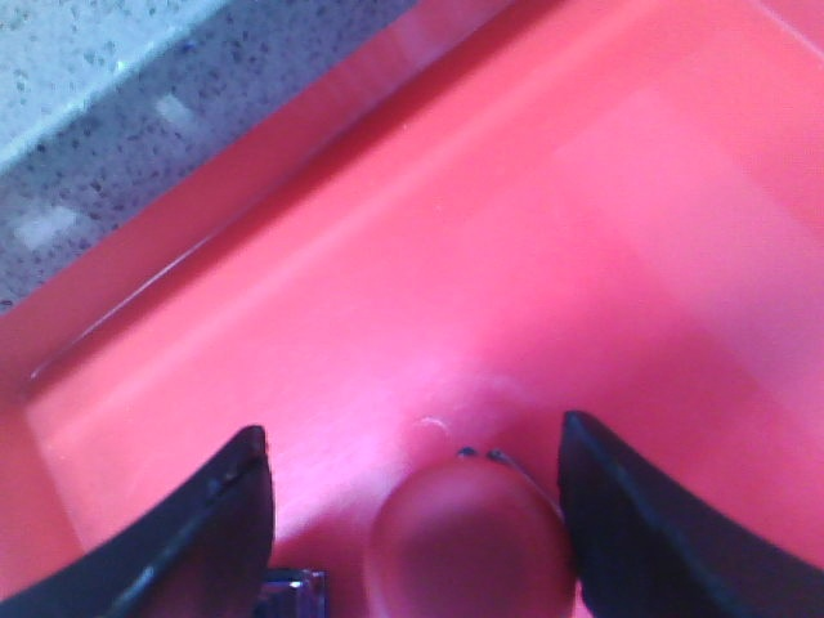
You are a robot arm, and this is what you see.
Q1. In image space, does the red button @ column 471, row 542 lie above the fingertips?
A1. No.

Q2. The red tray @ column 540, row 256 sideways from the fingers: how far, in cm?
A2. Right: 3.8 centimetres.

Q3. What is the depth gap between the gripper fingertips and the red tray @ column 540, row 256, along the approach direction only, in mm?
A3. About 94 millimetres.

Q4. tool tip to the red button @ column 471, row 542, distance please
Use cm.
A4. About 1.7 centimetres.

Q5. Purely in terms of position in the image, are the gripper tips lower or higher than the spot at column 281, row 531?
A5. Higher.

